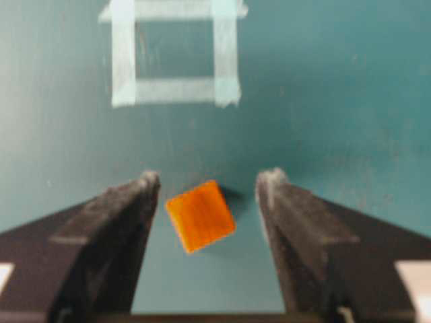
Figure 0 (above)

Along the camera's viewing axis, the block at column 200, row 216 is 0.192 metres out.
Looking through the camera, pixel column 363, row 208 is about 0.216 metres away.
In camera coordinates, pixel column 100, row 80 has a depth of 0.222 metres.
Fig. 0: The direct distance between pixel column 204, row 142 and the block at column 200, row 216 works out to 0.043 metres.
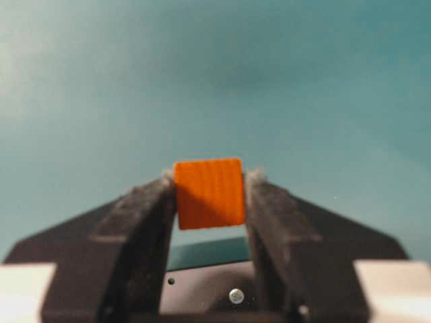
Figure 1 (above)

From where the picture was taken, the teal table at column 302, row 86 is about 0.329 metres away.
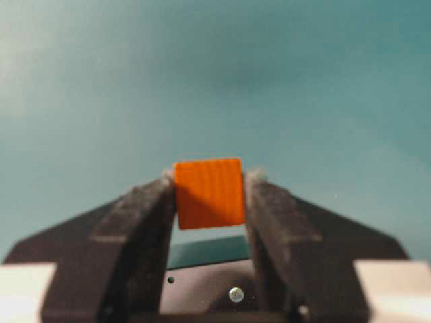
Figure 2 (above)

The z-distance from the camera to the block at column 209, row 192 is 0.149 metres.
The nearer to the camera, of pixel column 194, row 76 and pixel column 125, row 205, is pixel column 125, row 205.
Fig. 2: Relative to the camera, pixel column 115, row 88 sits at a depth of 0.334 metres.
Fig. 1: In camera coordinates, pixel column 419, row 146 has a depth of 0.324 metres.
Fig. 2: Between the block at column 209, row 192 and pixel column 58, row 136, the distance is 0.222 metres.
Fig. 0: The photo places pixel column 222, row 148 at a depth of 0.218 metres.
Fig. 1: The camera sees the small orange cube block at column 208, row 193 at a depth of 0.149 metres.
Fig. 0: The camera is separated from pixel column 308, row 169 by 0.218 metres.
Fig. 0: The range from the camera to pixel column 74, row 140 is 0.217 metres.
